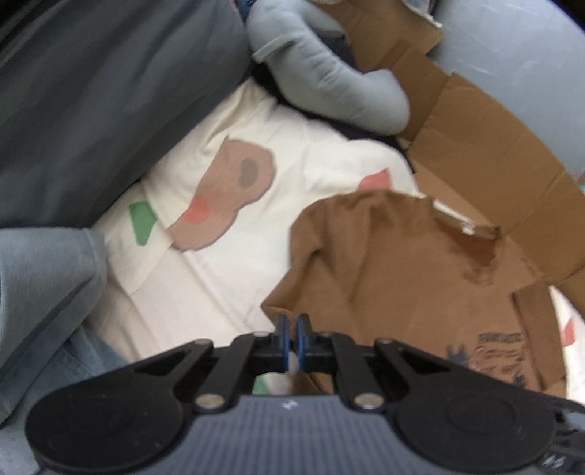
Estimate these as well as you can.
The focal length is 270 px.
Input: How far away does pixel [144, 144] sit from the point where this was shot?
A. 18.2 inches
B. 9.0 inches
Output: B. 9.0 inches
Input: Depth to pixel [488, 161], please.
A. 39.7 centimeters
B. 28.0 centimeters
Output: A. 39.7 centimeters
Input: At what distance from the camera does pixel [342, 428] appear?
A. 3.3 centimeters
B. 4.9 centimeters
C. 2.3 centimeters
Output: B. 4.9 centimeters
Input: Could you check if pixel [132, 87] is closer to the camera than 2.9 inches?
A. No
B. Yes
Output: A. No
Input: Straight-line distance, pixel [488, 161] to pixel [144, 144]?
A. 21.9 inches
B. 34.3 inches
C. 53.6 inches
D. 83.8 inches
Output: A. 21.9 inches
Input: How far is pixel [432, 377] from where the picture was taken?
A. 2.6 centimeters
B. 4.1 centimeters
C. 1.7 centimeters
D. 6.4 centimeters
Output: D. 6.4 centimeters
